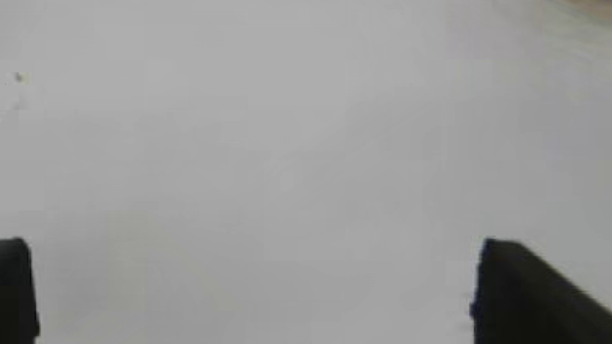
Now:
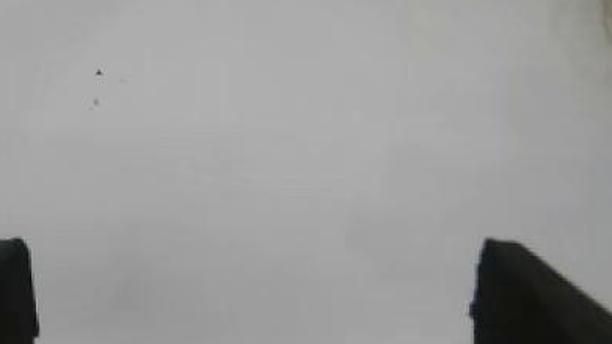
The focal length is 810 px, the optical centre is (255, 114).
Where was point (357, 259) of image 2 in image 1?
[302, 234]
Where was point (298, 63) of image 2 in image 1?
[221, 41]
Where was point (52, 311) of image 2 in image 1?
hidden
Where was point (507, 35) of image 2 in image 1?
out of view
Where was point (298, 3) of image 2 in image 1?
out of view
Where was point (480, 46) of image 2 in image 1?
out of view
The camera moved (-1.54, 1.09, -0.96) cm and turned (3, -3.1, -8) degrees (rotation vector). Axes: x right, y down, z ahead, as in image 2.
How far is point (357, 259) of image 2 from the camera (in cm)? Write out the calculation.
Match in image 1: (302, 234)
Lens distortion: small
With the camera's turn undone = (302, 234) rotated by (-3, 3.1, 8) degrees = (326, 287)
Parallax in x = 326 − 357 = -31 px
Pixels from centre = 326 − 255 = 71 px
Depth = (focal length × move right − pixels from centre × move ahead) ÷ parallax = (810 × (-1.54) − 71 × (-0.96)) ÷ (-31) = (-1247.4 − (-68.16)) ÷ (-31) = -1179.24 ÷ (-31) = 38.0 cm
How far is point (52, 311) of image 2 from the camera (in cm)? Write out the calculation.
Match in image 1: hidden, so can't triangulate
Depth by eye ≈ 37.0 cm
